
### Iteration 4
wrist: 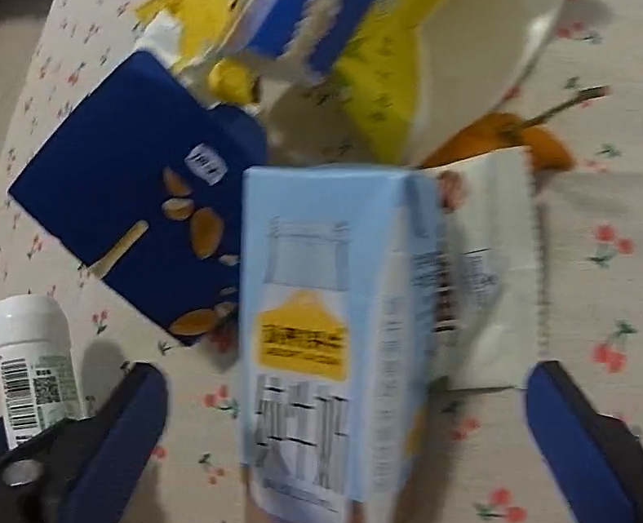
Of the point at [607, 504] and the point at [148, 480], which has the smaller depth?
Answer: That would be the point at [607, 504].

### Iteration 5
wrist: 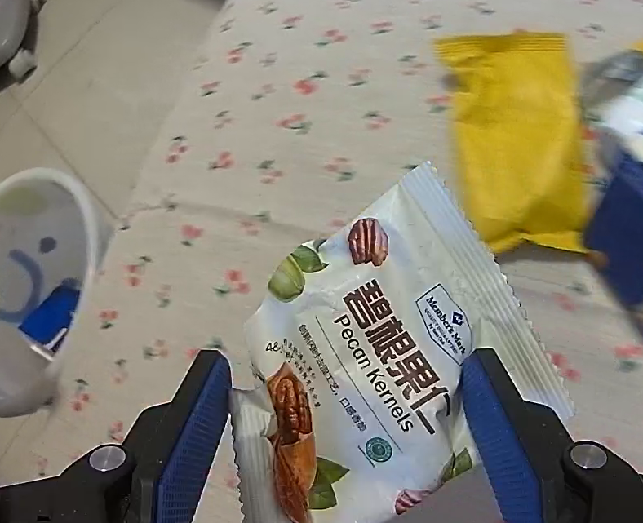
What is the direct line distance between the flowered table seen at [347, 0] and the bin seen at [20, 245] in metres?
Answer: Around 0.342 meters.
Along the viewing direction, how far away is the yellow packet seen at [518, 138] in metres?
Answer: 0.208 meters or so.
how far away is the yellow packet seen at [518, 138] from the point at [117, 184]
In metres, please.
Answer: About 0.660 meters, straight-line.
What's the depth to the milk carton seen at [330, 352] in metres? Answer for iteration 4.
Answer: It's about 0.131 meters away.
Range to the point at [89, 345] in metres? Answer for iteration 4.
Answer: The camera is 0.237 meters from the point at [89, 345].
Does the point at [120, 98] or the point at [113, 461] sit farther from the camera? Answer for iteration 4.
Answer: That would be the point at [120, 98].
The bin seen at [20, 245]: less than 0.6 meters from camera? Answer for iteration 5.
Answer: Yep.
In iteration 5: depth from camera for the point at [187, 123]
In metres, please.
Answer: I'd say 0.300 meters.
